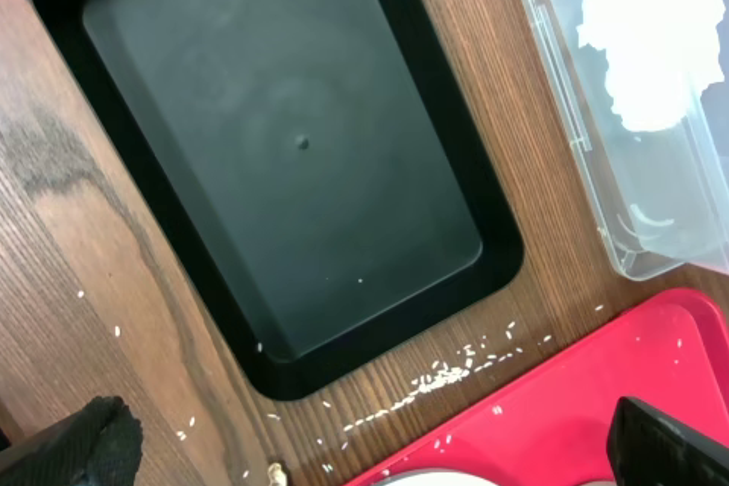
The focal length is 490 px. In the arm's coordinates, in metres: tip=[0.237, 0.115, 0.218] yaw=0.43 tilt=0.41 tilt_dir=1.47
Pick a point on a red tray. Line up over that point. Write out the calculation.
Red tray: at (658, 356)
Spot straight below the gripper: (297, 263)
Error right in the image ~ 0.282 m
Error up in the image ~ -0.080 m
Image right, in the arm's axes = (cos(yaw), sin(yaw)) = (cos(0.43), sin(0.43)) = (0.909, 0.417)
Image up, in the arm's axes = (-sin(yaw), cos(yaw)) = (-0.417, 0.909)
Move = error right * image right + error up * image up = 0.282 * (0.909, 0.417) + (-0.080) * (-0.417, 0.909) = (0.290, 0.045) m
New position = tip + move = (0.237, 0.115) + (0.290, 0.045) = (0.527, 0.160) m
Length of the move = sqrt(0.290**2 + 0.045**2) = 0.293 m
Lined up already (within 0.02 m)? 0.293 >= 0.02, so no
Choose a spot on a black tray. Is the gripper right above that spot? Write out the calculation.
Black tray: at (268, 79)
Spot straight below the gripper: (297, 263)
Error right in the image ~ -0.018 m
Error up in the image ~ 0.115 m
Image right, in the arm's axes = (cos(yaw), sin(yaw)) = (cos(0.43), sin(0.43)) = (0.909, 0.417)
Image up, in the arm's axes = (-sin(yaw), cos(yaw)) = (-0.417, 0.909)
Move = error right * image right + error up * image up = -0.018 * (0.909, 0.417) + 0.115 * (-0.417, 0.909) = (-0.064, 0.097) m
New position = tip + move = (0.237, 0.115) + (-0.064, 0.097) = (0.173, 0.212) m
Length of the move = sqrt((-0.064)**2 + 0.097**2) = 0.116 m
Lined up (within 0.02 m)? 0.116 >= 0.02, so no
